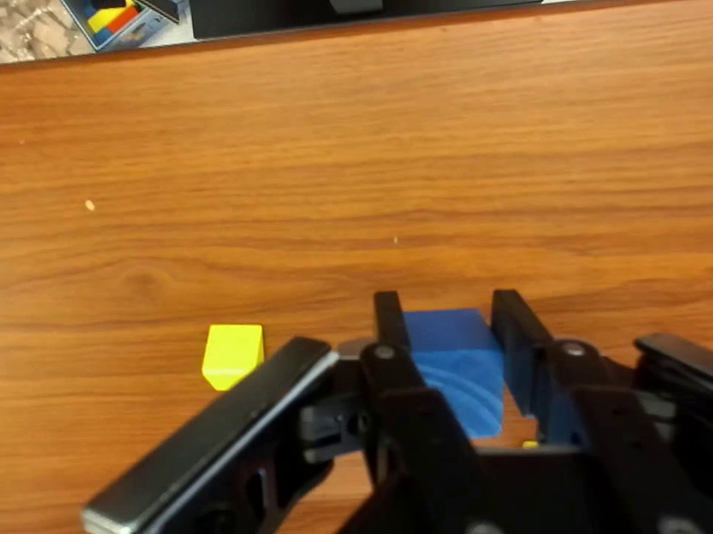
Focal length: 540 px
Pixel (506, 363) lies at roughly 0.157 m from the camera.
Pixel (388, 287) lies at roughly 0.309 m from the camera.
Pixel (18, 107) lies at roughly 0.309 m from the camera.
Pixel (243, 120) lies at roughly 0.296 m from the camera.
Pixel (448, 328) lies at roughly 0.177 m from the camera.
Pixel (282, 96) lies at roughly 0.291 m from the camera.
